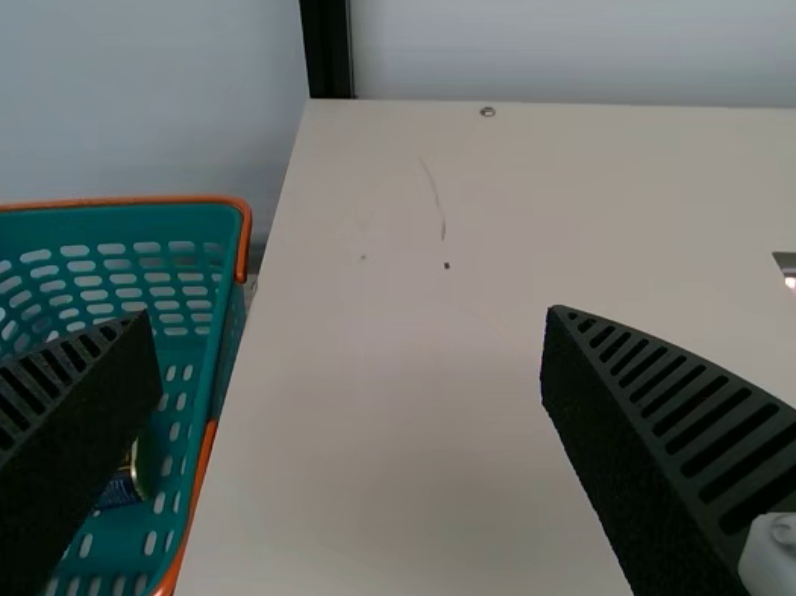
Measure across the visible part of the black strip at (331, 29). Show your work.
Real size ~ 4.0 cm
Edge pixels: (303, 31), (350, 28)
Apparent size = sqrt((350 - 303)**2 + (31 - 28)**2) = 47 px
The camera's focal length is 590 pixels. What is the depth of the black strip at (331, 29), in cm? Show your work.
Depth = focal length * real size / apparent size = 590 * 4.0 / 47 = 50.2 cm
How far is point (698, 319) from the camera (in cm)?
37.5
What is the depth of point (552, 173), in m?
0.47
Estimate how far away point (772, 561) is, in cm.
6.2
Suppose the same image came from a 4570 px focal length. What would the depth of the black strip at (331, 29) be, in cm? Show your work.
Depth = focal length * real size / apparent size = 4570 * 4.0 / 47 = 388.9 cm
